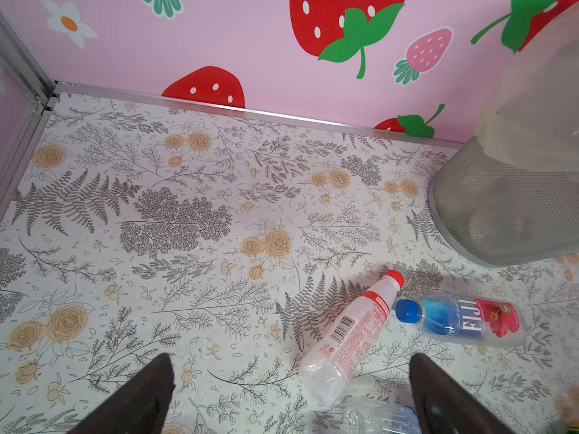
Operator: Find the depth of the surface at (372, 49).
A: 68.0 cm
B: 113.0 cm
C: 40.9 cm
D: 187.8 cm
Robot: C
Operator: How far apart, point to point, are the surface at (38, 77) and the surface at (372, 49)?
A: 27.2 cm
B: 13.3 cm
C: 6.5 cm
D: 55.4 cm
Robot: D
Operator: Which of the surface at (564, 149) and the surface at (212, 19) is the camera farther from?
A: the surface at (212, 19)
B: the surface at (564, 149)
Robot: A
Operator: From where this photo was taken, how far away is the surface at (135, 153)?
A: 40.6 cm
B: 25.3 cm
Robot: A
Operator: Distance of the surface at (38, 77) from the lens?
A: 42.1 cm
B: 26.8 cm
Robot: A
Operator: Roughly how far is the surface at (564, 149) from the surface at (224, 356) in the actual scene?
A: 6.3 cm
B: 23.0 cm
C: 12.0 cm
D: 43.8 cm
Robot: D
